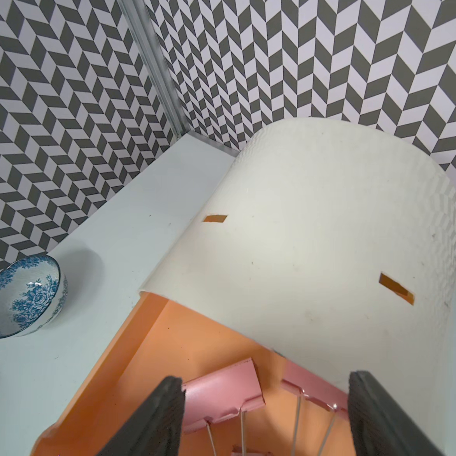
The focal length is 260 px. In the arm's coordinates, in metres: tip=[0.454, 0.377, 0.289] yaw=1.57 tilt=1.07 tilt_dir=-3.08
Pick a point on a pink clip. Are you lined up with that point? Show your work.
Pink clip: pixel (223, 393)
Going straight down, the gripper lands at: (265, 400)
Gap right in the picture ≈ -0.025 m
Gap up in the picture ≈ 0.003 m
Picture right, in the arm's axes = (cos(yaw), sin(yaw)) = (cos(1.57), sin(1.57)) = (0.001, 1.000)
Picture up, in the arm's axes = (-sin(yaw), cos(yaw)) = (-1.000, 0.001)
Move = gap right × picture right + gap up × picture up = -0.025 × (0.001, 1.000) + 0.003 × (-1.000, 0.001) = (-0.003, -0.025) m
Goal = tip + move = (0.454, 0.377) + (-0.003, -0.025) = (0.451, 0.352) m
Length of the move = √((-0.003)² + (-0.025)²) = 0.025 m
Lined up (within 0.02 m)? 0.025 ≥ 0.02, so no
